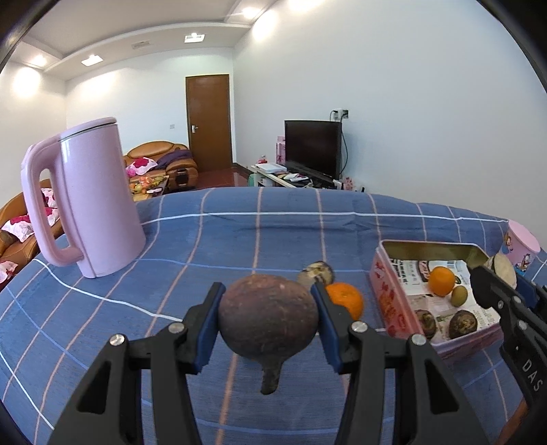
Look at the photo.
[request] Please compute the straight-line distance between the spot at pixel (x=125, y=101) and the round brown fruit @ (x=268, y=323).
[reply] 4.531 m
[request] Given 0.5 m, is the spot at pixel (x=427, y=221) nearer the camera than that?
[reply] Yes
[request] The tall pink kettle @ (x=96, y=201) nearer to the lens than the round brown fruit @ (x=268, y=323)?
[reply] No
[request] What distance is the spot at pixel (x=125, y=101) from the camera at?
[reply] 2.690 m
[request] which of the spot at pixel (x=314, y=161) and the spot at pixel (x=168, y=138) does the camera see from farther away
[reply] The spot at pixel (x=168, y=138)
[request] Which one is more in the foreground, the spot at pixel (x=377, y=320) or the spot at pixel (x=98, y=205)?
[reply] The spot at pixel (x=377, y=320)
